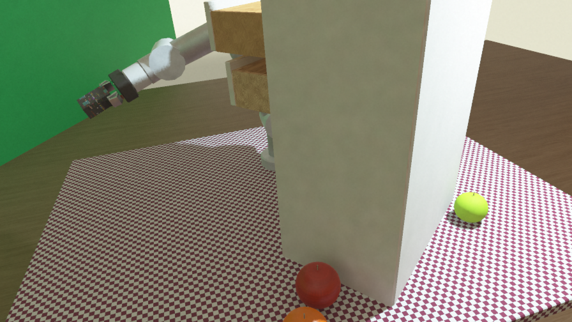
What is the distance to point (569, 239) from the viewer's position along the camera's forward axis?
79.1 centimetres

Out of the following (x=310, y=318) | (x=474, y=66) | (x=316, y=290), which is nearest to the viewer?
(x=310, y=318)

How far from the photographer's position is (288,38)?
550mm

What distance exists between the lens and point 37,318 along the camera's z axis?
0.696m

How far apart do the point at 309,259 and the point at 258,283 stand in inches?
4.41

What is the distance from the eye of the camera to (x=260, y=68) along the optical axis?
2.399ft

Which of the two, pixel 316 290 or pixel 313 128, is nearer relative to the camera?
pixel 313 128

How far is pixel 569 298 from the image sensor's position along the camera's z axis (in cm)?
66.4

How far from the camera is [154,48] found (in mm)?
943

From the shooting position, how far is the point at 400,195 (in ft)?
1.818

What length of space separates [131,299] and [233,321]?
8.46 inches

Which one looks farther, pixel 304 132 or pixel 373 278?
pixel 373 278

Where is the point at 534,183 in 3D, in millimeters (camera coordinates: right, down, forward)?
(649, 59, 974)

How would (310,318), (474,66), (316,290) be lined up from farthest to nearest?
1. (474,66)
2. (316,290)
3. (310,318)

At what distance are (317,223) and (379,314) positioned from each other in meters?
0.191

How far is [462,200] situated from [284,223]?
1.353 ft

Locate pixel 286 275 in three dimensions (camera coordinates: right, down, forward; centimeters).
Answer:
(0.2, 23.1, 75.0)

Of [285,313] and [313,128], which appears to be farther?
[285,313]

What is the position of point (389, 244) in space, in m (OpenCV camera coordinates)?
(0.169, 0.136, 0.609)

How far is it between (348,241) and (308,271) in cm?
8.9

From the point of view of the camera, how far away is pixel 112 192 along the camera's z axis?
1061 millimetres

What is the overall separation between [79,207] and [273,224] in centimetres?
53.9

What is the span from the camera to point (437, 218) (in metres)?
0.825
